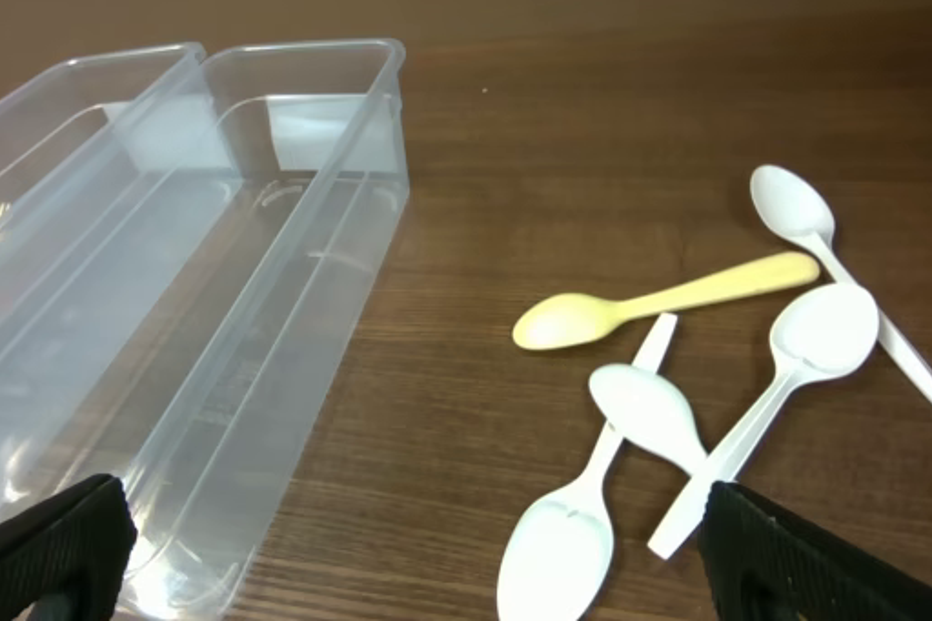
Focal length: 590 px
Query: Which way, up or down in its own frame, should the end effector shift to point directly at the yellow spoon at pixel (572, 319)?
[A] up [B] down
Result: B
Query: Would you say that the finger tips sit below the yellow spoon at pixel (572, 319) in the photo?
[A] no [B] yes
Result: B
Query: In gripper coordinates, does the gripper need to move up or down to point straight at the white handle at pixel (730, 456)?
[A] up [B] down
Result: B
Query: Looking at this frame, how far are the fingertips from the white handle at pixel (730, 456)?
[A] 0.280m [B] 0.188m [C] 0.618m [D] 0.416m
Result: B
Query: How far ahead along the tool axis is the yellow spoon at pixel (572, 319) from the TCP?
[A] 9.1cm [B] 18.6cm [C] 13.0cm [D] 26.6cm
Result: B
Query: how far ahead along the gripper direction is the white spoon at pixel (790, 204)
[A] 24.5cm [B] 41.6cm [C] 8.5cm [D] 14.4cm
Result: A
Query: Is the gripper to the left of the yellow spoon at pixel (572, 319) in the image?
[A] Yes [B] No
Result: A
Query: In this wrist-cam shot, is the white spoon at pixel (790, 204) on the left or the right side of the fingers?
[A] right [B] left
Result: A
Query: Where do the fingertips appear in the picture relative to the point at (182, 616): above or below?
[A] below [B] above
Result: B
